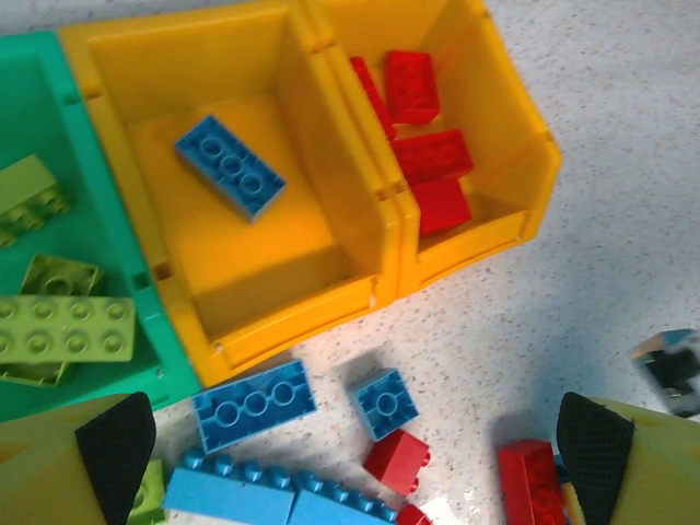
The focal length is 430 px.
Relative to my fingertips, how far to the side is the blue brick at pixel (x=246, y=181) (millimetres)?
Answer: Left by 68 millimeters.
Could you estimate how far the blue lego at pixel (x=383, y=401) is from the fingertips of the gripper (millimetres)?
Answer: 179 millimeters.
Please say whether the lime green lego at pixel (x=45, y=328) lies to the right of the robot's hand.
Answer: Nope.
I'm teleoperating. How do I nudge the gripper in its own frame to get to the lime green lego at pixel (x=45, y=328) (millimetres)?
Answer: Left by 150 millimeters, down by 48 millimeters and forward by 96 millimeters.
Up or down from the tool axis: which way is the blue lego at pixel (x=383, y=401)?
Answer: Down.
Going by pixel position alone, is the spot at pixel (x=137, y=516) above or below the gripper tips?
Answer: Below.
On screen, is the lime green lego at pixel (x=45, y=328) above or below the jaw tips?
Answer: Above.
